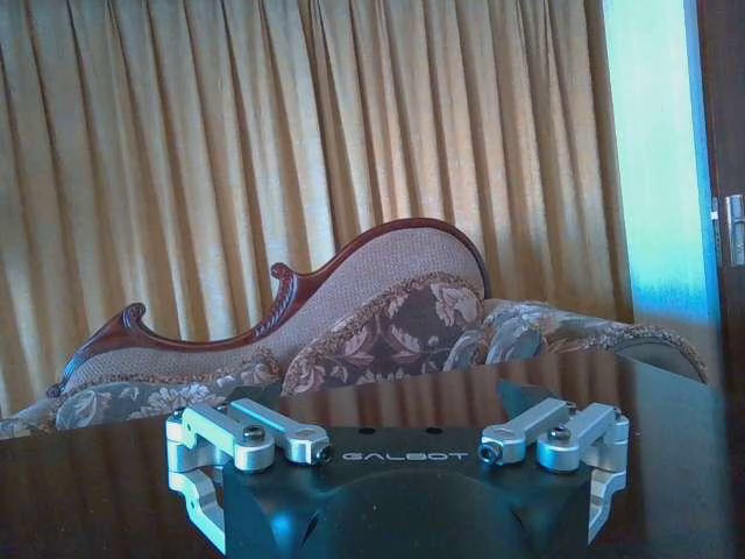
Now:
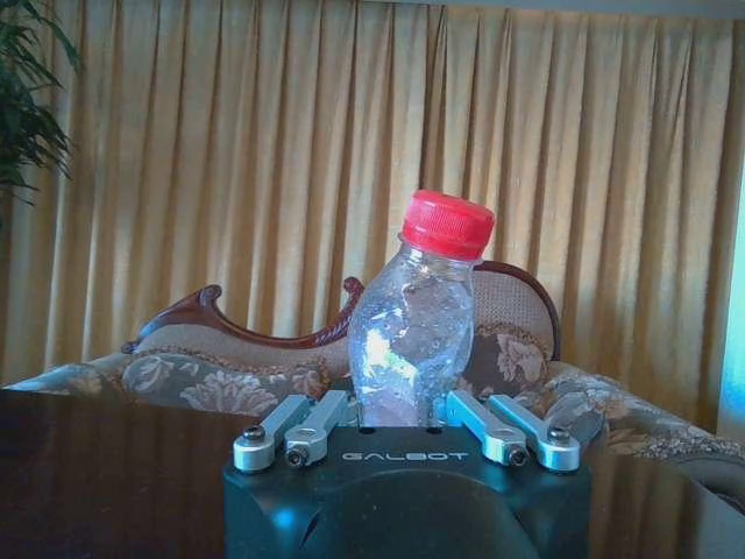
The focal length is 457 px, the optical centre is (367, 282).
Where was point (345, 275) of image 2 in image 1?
[270, 263]
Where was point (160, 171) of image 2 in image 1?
[43, 197]
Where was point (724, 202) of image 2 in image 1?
[602, 123]
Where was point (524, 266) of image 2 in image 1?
[441, 217]
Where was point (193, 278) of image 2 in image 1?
[110, 302]
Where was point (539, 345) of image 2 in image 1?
[470, 286]
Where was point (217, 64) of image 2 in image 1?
[79, 69]
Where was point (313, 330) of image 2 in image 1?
[251, 325]
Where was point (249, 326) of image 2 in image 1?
[183, 337]
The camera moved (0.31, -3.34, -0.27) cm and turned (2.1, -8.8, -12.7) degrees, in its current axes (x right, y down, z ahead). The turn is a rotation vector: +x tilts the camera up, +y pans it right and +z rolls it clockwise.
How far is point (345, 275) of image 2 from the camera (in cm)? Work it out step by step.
Match in image 1: (270, 263)
Lens distortion: small
Without the rotation = (270, 263) rotated by (-2.1, 8.8, 12.7) degrees = (346, 267)
Disparity in y = 267 - 275 = -8 px, too small to triangulate
Estimated depth ≈ 230.3 cm
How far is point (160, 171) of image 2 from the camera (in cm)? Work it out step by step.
Match in image 1: (43, 197)
Lens distortion: small
Without the rotation = (43, 197) rotated by (-2.1, 8.8, 12.7) degrees = (162, 165)
Disparity in y = 165 - 171 = -6 px, too small to triangulate
Estimated depth ≈ 235.5 cm
